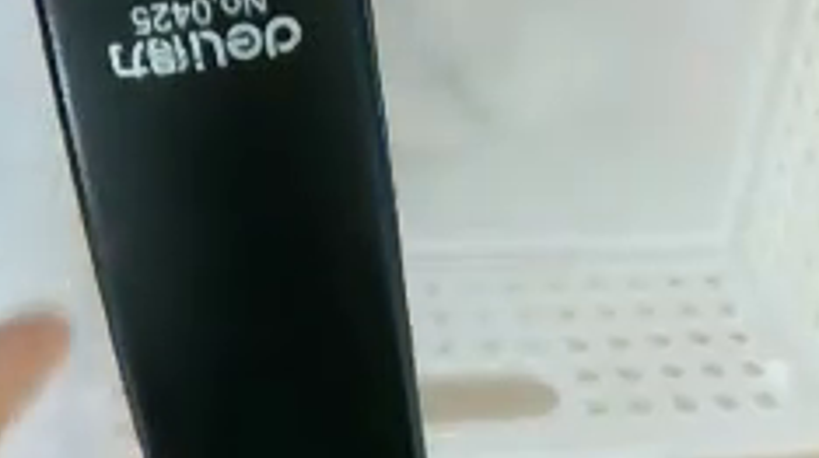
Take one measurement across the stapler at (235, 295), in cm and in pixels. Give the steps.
True span: about 2.6 cm
Opposite edges: (108, 312), (399, 274)
Span in the image = sqrt((399 - 108)^2 + (312 - 274)^2) = 293 px
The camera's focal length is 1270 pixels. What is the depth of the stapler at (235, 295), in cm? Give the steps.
Depth = focal length * true span / span in the image = 1270 * 2.6 / 293 = 11.3 cm
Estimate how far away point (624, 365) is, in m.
0.33
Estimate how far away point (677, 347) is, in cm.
33.2
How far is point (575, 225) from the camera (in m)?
0.35
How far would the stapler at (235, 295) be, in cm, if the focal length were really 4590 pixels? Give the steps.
Depth = focal length * true span / span in the image = 4590 * 2.6 / 293 = 40.7 cm
